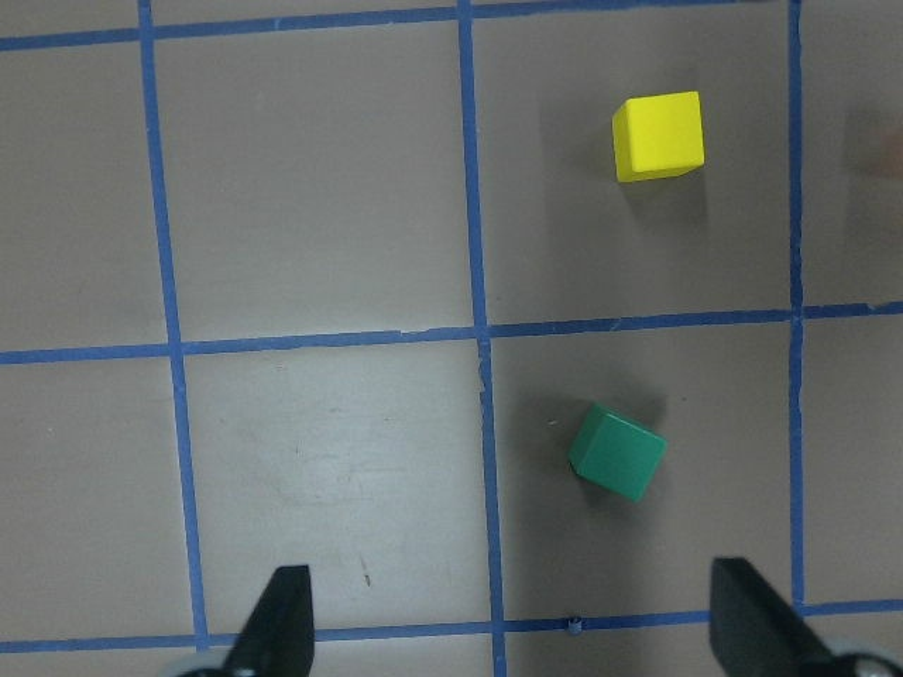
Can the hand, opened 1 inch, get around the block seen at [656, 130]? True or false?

false

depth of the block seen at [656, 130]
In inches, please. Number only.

17.4

